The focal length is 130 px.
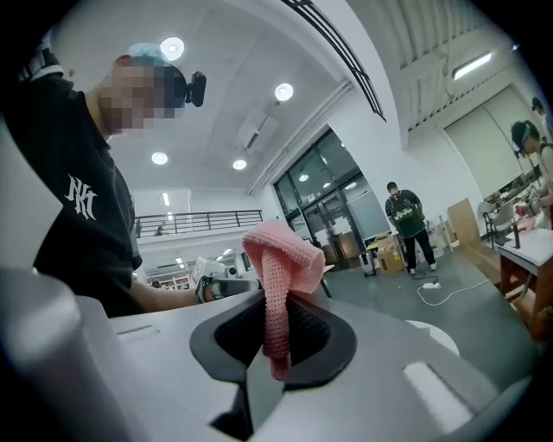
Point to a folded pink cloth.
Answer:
(279, 259)

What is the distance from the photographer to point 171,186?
521.1 cm

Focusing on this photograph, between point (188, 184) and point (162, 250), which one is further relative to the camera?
point (188, 184)

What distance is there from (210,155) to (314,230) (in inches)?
204.87

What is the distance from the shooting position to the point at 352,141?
2991 mm

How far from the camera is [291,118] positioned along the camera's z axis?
161.08 inches

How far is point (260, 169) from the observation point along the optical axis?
5902 mm

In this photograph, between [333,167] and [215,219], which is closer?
[333,167]

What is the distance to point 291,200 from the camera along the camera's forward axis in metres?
5.439

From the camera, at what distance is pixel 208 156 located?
4775 millimetres

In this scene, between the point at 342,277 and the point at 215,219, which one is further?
the point at 215,219

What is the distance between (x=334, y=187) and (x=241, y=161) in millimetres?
3448

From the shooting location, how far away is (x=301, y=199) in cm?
506.4

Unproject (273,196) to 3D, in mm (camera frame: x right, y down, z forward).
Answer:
(-74, -1294, 5746)

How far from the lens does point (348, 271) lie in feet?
11.394

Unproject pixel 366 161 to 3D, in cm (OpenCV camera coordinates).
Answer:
(239.4, -168.6, 280.6)

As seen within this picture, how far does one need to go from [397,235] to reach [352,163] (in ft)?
7.790

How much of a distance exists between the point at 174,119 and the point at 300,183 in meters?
5.094
